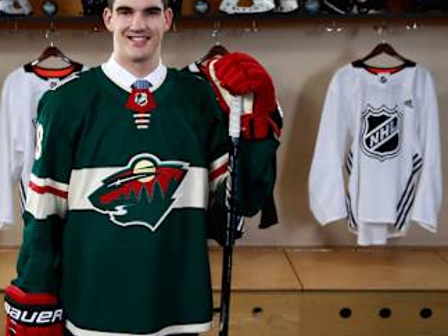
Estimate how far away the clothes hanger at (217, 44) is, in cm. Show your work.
Endpoints: (219, 20), (201, 64)
Physical size ~ 19.1 cm
Size in pixels = sqrt((219 - 201)**2 + (64 - 20)**2) = 48 px
Focal length ~ 600 px
Distance = focal length * physical size / size in pixels = 600 * 19.1 / 48 = 238.8 cm
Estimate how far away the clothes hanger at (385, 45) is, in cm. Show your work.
Endpoints: (351, 63), (415, 63)
Physical size ~ 25.3 cm
Size in pixels = 415 - 351 = 64 px
Distance = focal length * physical size / size in pixels = 600 * 25.3 / 64 = 237.2 cm
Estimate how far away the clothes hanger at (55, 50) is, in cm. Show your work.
Endpoints: (32, 63), (80, 63)
Physical size ~ 19.1 cm
Size in pixels = 80 - 32 = 48 px
Distance = focal length * physical size / size in pixels = 600 * 19.1 / 48 = 238.8 cm
